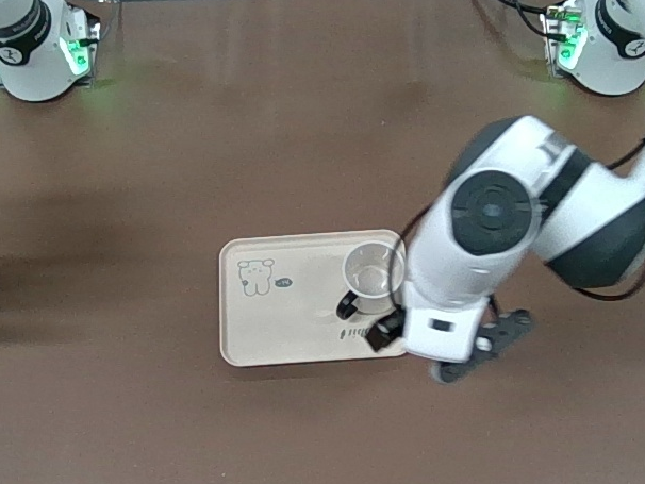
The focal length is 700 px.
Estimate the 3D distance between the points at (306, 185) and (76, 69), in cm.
47.9
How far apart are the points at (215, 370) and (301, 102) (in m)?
0.510
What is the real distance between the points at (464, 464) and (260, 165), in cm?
60.9
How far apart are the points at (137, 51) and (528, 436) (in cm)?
97.7
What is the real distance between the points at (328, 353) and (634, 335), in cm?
48.5
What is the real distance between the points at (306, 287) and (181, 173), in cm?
31.0
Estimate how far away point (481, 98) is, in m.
1.271
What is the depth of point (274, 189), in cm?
121.1
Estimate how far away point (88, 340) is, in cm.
112.2
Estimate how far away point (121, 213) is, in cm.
120.3
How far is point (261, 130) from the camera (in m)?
1.247
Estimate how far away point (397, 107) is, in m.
1.263
